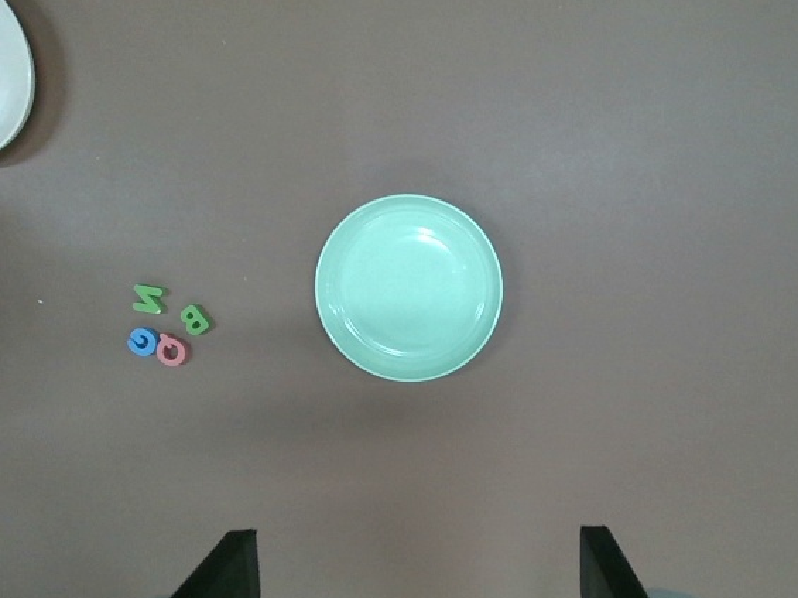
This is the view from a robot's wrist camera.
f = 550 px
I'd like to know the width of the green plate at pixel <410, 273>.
around 19.6 centimeters
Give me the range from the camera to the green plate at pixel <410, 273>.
around 59.5 centimeters
